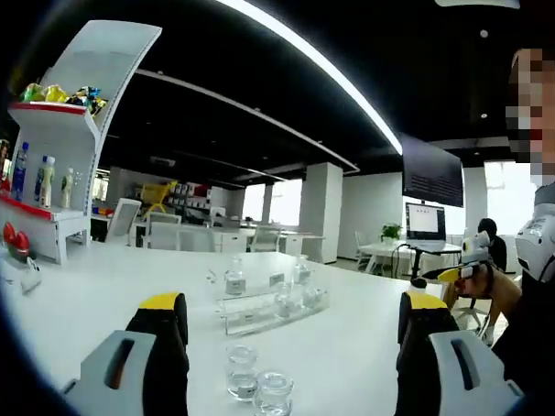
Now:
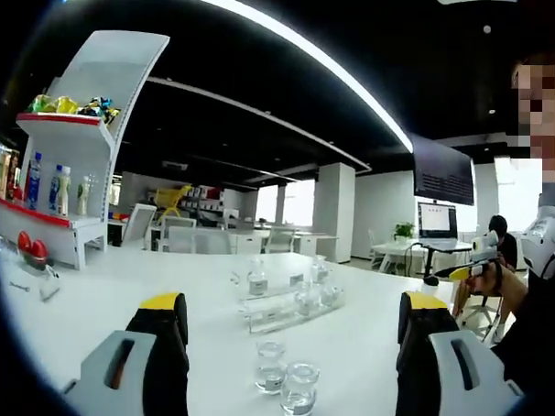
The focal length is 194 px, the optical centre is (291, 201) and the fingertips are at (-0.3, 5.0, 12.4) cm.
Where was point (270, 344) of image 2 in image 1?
[242, 349]
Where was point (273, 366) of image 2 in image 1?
[245, 372]
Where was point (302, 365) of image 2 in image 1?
[273, 375]
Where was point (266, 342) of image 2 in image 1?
[237, 347]
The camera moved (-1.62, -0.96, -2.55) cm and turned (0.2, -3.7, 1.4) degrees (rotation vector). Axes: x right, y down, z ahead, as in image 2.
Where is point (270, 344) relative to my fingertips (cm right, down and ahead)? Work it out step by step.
Same point in image 1: (242, 349)
Lens distortion: too large to triangulate
Estimated depth ≈ 20.7 cm
Right of the camera ≈ -2.8 cm
Down from the camera ≈ 19.1 cm
From the fingertips = (right, down, depth) − fingertips = (-2.8, 19.1, 20.7) − (-0.3, 5.0, 12.4) = (-2.5, 14.1, 8.3) cm
Between the fingers? no
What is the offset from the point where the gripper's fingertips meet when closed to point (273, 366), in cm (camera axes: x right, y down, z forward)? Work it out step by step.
Same point in image 1: (245, 372)
Lens distortion: too large to triangulate
Estimated depth ≈ 18.7 cm
Right of the camera ≈ -2.4 cm
Down from the camera ≈ 21.8 cm
From the fingertips = (right, down, depth) − fingertips = (-2.4, 21.8, 18.7) − (-0.3, 5.0, 12.4) = (-2.1, 16.8, 6.3) cm
Between the fingers? no
